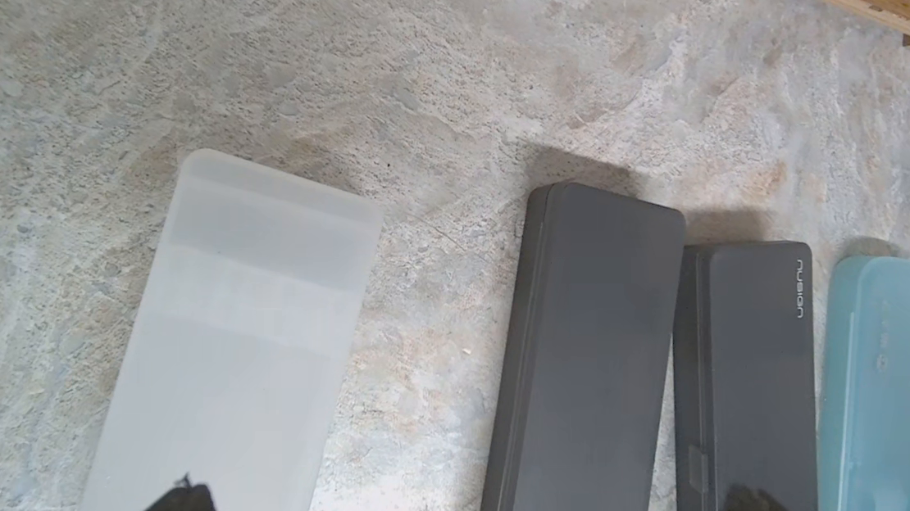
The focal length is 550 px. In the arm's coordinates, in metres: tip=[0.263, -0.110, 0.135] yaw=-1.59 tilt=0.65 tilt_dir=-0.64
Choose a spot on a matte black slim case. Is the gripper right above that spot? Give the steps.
Matte black slim case: pixel (566, 497)
Where the gripper would land: (356, 357)
Error right in the picture: about 0.083 m
Error up in the picture: about -0.059 m
Picture right, in the arm's axes = (cos(yaw), sin(yaw)) = (cos(-1.59), sin(-1.59)) = (-0.019, -1.000)
Picture up, in the arm's axes = (-sin(yaw), cos(yaw)) = (1.000, -0.019)
Move = error right * picture right + error up * picture up = 0.083 * (-0.019, -1.000) + (-0.059) * (1.000, -0.019) = (-0.061, -0.082) m
Target = tip + move = (0.263, -0.110) + (-0.061, -0.082) = (0.202, -0.192) m
Distance to move = sqrt((-0.061)^2 + (-0.082)^2) = 0.102 m
Lined up (within 0.02 m)? 0.102 >= 0.02, so no
